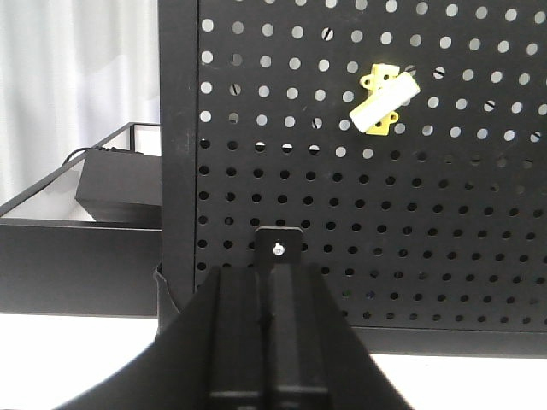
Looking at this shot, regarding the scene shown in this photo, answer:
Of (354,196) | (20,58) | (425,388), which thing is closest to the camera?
(354,196)

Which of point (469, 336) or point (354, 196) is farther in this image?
point (469, 336)

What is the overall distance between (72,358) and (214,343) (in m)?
0.248

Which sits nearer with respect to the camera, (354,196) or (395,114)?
(395,114)

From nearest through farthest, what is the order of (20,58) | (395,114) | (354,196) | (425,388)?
(395,114), (354,196), (425,388), (20,58)

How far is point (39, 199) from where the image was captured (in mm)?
358

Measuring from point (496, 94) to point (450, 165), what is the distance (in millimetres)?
45

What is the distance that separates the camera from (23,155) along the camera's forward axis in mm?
948

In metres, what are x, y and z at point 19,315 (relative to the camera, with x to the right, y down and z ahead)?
(-0.177, 0.093, 0.306)

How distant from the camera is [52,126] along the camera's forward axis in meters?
0.950

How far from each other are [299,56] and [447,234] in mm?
142

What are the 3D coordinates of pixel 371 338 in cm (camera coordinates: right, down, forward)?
(7.2, 10.3, 28.7)

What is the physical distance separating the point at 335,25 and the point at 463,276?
17.7cm

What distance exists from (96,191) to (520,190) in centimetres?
27.4

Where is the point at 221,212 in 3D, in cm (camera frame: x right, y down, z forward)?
(-2.6, 1.5, 25.3)

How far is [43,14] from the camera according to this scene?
2.875 feet

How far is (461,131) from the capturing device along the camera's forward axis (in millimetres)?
241

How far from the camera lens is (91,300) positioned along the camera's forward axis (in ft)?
1.002

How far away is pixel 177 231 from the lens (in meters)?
0.255

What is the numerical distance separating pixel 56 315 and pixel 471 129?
30.5 centimetres

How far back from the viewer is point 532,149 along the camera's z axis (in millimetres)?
246

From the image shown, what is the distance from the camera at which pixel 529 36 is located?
22.6 centimetres

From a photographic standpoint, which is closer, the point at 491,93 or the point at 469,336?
the point at 491,93
